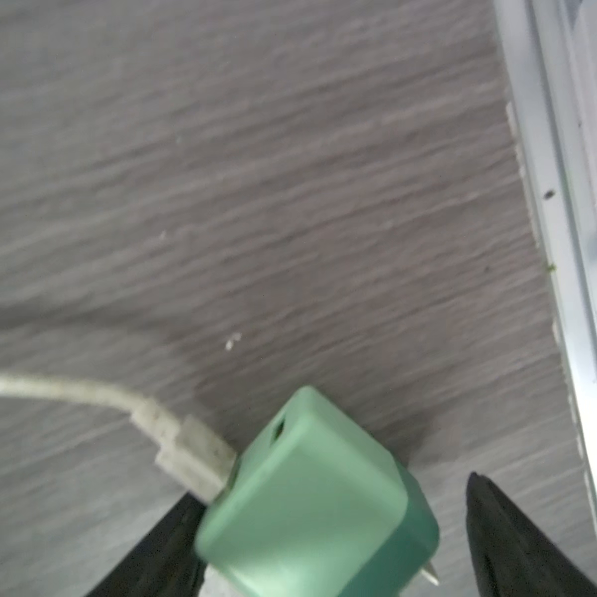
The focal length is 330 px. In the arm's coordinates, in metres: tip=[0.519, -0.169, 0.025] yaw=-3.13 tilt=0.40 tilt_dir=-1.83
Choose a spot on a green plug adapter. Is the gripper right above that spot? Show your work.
Green plug adapter: pixel (312, 497)
Where the gripper would land: (350, 492)
Offset right in the picture ≈ -0.011 m
Offset up in the picture ≈ 0.011 m
Picture right, in the arm's axes = (cos(yaw), sin(yaw)) = (cos(-3.13), sin(-3.13)) = (-1.000, -0.012)
Picture up, in the arm's axes = (-sin(yaw), cos(yaw)) = (0.012, -1.000)
Move = offset right × picture right + offset up × picture up = -0.011 × (-1.000, -0.012) + 0.011 × (0.012, -1.000) = (0.011, -0.011) m
New position = tip + move = (0.519, -0.169) + (0.011, -0.011) = (0.530, -0.180) m
Distance to move = √(0.011² + (-0.011)²) = 0.016 m
Lined up (within 0.02 m)? 0.016 < 0.02, so yes
